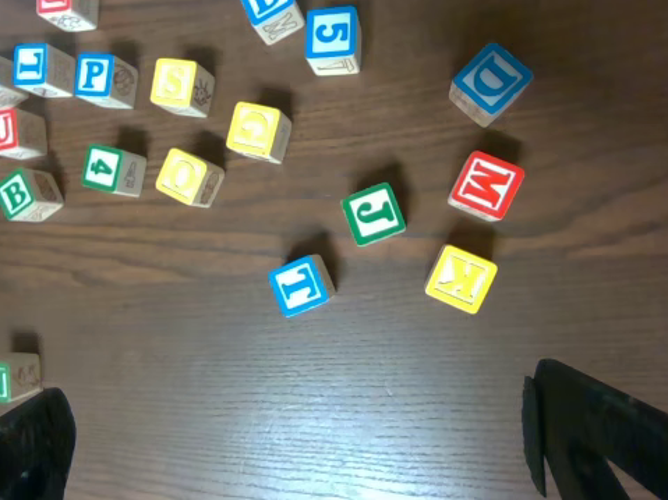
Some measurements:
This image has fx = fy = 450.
Is my end effector aligned on the green-framed cube @ column 371, row 209 inside 2 centimeters? (yes/no) -> no
How much lateral travel brings the tool tip in line with the block @ column 492, row 80 in cm? Round it. -> right: 11
What depth would a depth sensor at the camera report for the block @ column 492, row 80 in cm? Round it. Digits only. -> 25
How far must I push the gripper forward so the fingertips line up with the green-framed cube @ column 371, row 209 in cm? Round it. Digits only. -> 18
